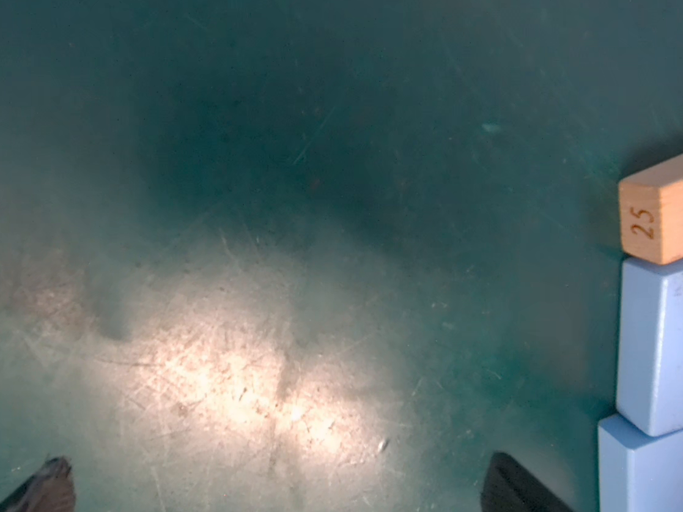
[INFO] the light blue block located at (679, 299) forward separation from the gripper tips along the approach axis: 0.04 m
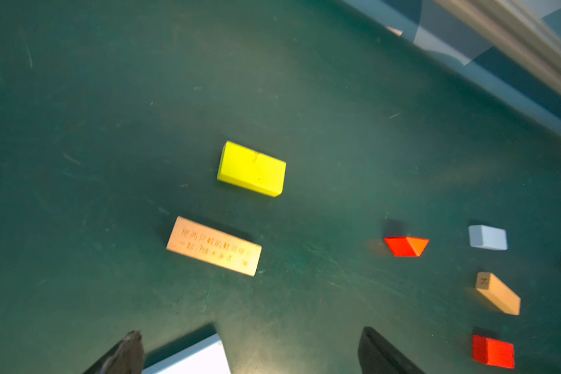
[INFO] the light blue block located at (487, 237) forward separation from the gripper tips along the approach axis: 0.19 m
